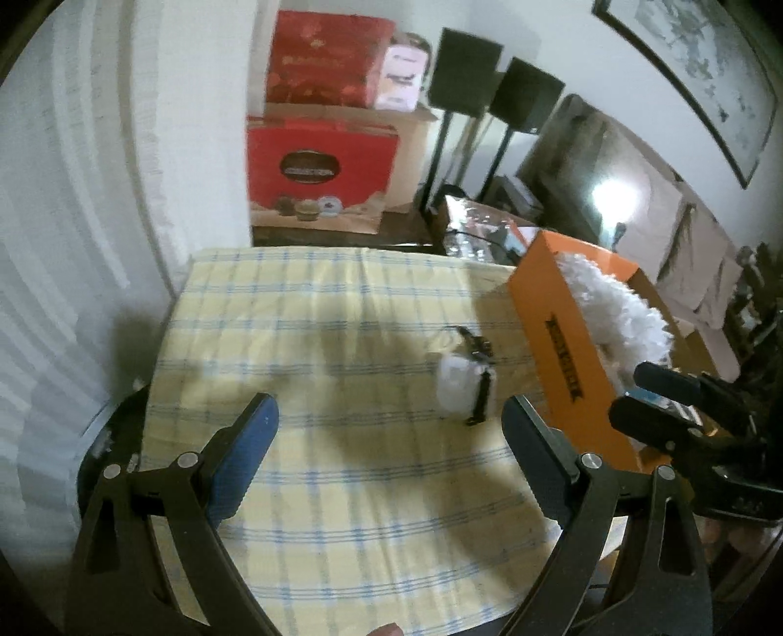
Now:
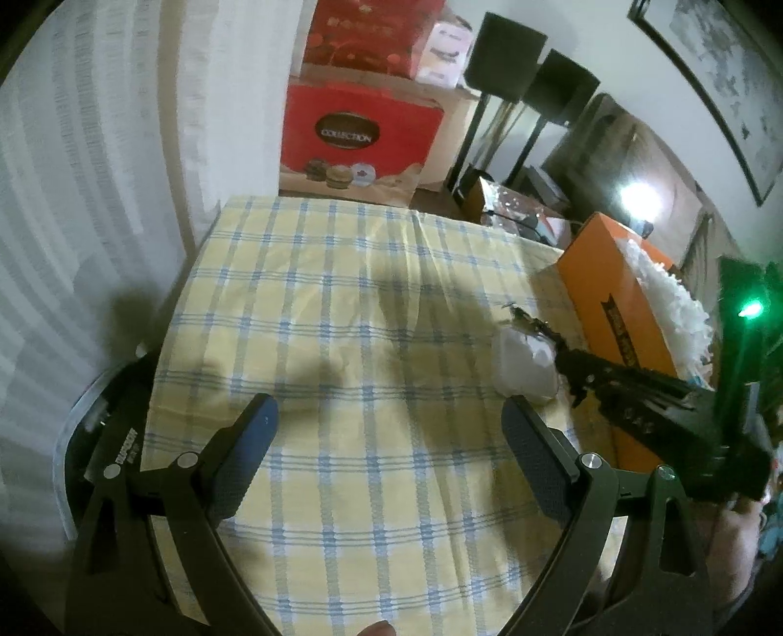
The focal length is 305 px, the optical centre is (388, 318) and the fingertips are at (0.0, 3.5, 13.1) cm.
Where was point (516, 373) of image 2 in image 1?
[454, 396]
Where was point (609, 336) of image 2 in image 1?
[552, 354]
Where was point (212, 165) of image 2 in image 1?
[180, 223]
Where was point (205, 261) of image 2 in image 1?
[180, 313]
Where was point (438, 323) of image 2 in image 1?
[374, 356]
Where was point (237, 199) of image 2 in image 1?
[204, 253]
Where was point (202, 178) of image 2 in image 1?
[173, 238]
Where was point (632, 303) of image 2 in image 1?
[571, 321]
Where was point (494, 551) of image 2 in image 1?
[454, 547]
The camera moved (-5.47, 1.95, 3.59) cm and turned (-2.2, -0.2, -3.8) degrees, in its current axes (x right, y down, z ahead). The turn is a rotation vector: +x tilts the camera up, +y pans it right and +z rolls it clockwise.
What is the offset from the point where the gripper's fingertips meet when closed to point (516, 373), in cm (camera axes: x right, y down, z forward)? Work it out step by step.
Match in image 1: (454, 396)
Lens distortion: too large to triangulate
Depth: about 22.1 cm
Right of the camera: about 10.0 cm
Down from the camera: about 4.3 cm
From the fingertips = (right, down, depth) - fingertips = (10.0, 4.3, 22.1) - (0.0, 3.5, 13.1) = (10.0, 0.8, 9.0) cm
Between the fingers? no
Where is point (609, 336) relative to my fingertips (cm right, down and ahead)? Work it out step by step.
Match in image 1: (552, 354)
Lens distortion: too large to triangulate
Depth: about 24.9 cm
Right of the camera: about 22.4 cm
Down from the camera: about 1.9 cm
From the fingertips = (right, down, depth) - fingertips = (22.4, 1.9, 24.9) - (0.0, 3.5, 13.1) = (22.4, -1.6, 11.8) cm
Between the fingers? no
